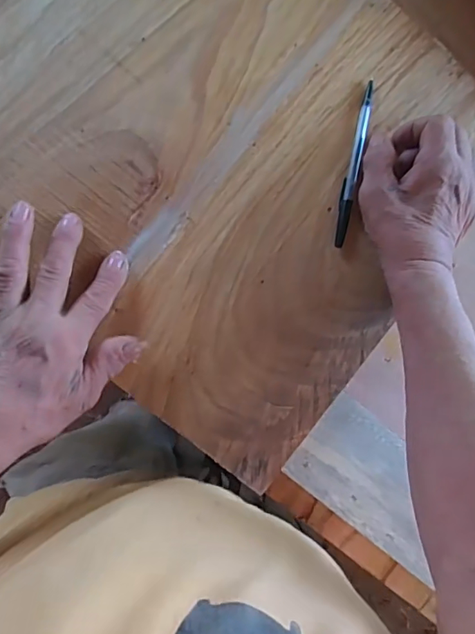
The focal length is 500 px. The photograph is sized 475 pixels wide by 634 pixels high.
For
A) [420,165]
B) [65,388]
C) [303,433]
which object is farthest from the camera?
[303,433]

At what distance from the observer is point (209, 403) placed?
43.0 centimetres

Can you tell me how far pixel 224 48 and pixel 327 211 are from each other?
0.17 metres

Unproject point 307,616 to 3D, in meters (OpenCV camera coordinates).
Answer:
(0.037, 0.156, 0.262)

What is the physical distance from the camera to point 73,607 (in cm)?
22.9

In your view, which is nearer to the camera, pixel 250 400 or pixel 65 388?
pixel 65 388

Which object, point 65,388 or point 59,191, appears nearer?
point 65,388

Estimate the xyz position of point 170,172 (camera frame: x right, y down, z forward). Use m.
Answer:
(-0.057, -0.123, 0.427)

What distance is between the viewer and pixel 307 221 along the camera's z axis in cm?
44.0

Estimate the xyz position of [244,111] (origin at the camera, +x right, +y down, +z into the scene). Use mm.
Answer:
(6, -179, 435)

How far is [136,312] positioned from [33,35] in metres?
0.24

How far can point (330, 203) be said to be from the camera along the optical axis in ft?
1.45

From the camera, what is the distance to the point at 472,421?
1.085 feet

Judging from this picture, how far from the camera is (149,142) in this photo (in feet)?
1.40

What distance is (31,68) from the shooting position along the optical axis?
0.41 m

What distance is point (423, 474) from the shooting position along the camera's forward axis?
34.3 centimetres

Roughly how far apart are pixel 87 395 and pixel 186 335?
0.10m

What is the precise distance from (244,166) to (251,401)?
204mm

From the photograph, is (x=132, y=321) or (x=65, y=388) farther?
(x=132, y=321)

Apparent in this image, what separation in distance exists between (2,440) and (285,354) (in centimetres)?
23.0

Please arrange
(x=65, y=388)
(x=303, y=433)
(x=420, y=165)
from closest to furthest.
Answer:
(x=65, y=388), (x=420, y=165), (x=303, y=433)

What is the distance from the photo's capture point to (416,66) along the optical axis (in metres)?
0.45

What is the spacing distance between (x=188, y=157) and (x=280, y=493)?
1.058ft
